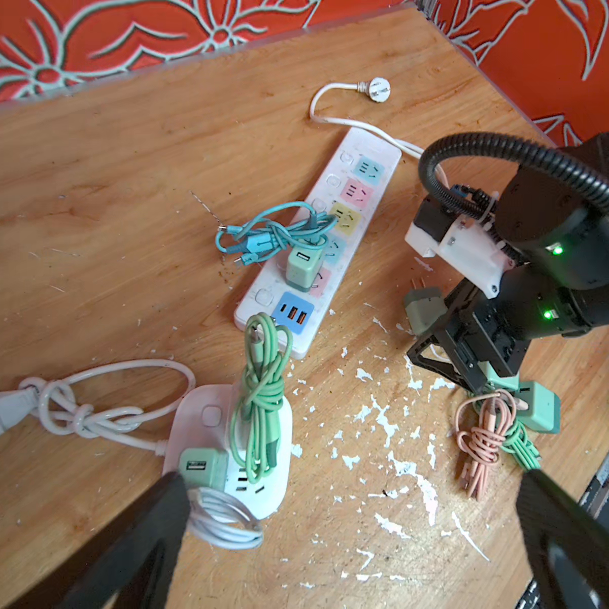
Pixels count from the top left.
<question>As seen in the frame, on which horizontal side of the plug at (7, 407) are the fingertips?
(1) right
(2) left</question>
<answer>(1)</answer>
<question>Getting the white power strip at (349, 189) to the plug means moving it which way on screen, right or left?
(1) right
(2) left</question>
<answer>(2)</answer>
<question>would the white power strip travel farther from the camera or closer to it on its way to the plug?
(1) closer
(2) farther</question>
<answer>(1)</answer>
<question>On screen, must the white power strip move down or up to reach the plug?
(1) down
(2) up</question>
<answer>(1)</answer>
